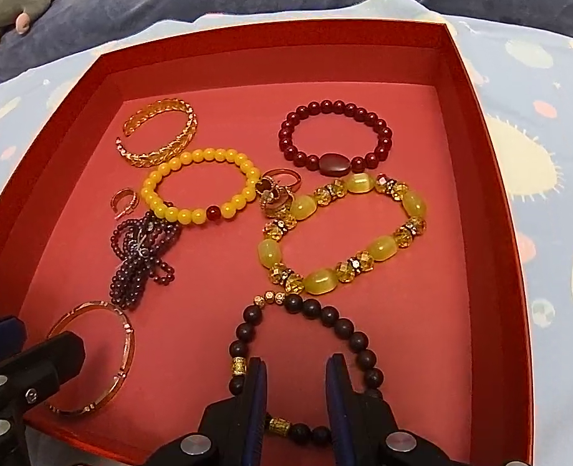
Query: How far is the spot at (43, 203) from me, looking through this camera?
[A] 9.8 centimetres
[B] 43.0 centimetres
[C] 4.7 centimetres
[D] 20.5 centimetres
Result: D
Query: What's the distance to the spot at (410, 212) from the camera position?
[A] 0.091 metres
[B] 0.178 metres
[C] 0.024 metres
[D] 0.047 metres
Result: B
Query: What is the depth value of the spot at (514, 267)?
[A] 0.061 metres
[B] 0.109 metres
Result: B
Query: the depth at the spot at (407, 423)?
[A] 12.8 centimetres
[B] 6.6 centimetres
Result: A
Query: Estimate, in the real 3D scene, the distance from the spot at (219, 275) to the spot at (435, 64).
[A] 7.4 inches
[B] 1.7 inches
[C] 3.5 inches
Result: A
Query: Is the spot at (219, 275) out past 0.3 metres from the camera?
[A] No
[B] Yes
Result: A
